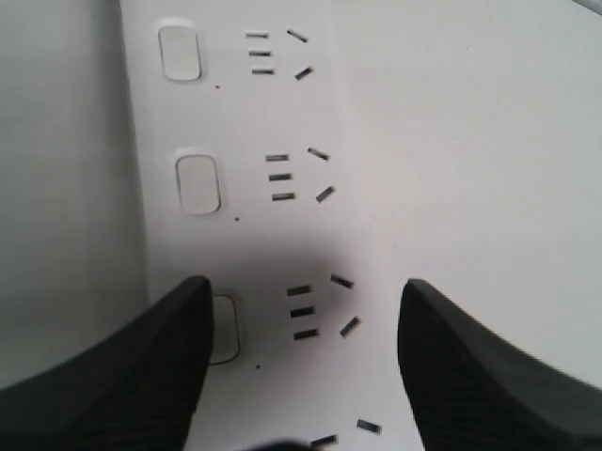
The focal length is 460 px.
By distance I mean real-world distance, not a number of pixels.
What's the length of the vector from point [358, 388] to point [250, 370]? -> 3.5 centimeters.
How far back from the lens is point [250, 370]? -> 13.2 centimeters.
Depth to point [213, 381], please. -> 12.7 centimeters.
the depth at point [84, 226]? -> 14.6 centimeters.
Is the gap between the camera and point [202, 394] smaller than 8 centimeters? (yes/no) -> No.
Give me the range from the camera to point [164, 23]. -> 14.9 centimeters.
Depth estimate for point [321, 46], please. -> 16.8 centimeters.
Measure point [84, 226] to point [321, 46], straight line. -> 10.1 centimeters.
